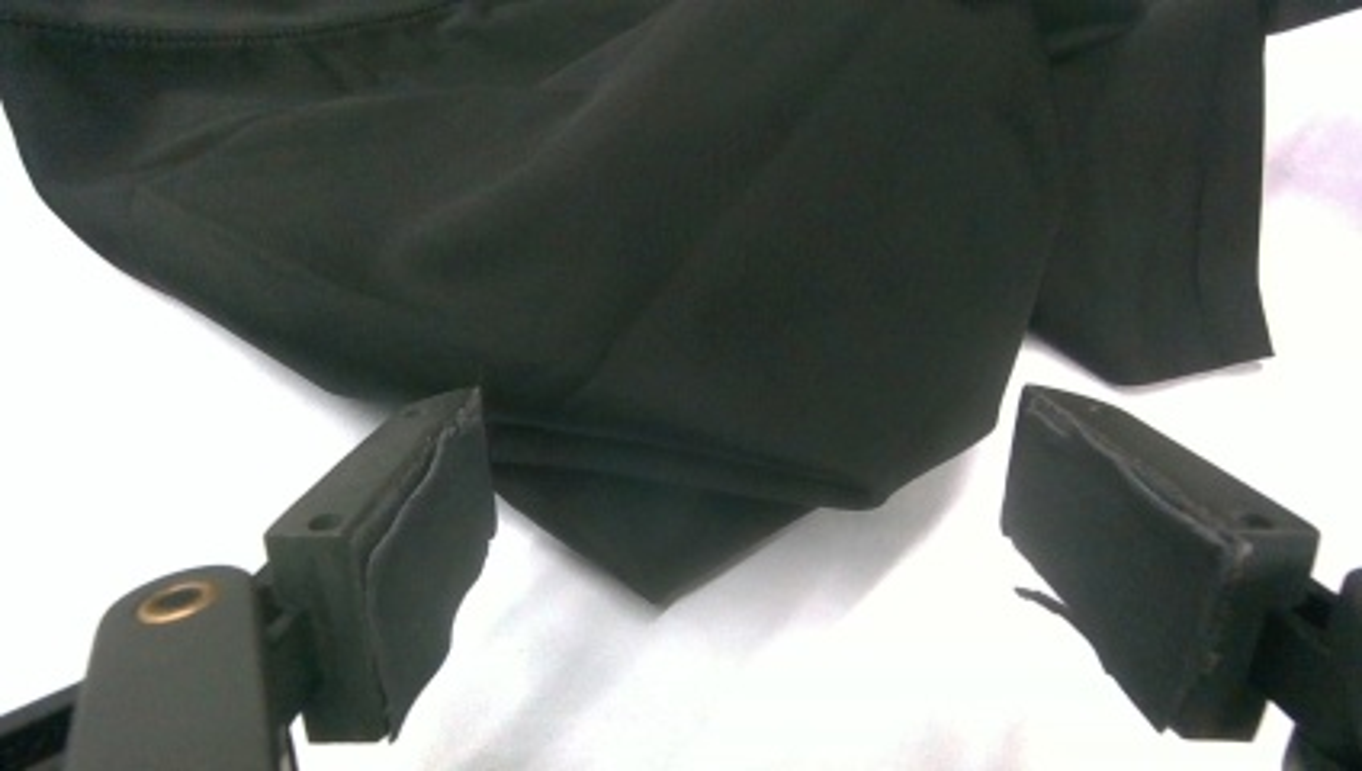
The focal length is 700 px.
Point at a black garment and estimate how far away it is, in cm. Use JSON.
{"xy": [689, 216], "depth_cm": 13.2}
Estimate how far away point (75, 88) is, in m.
0.167
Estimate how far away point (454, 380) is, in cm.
11.4
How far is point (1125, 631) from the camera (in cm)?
7.5
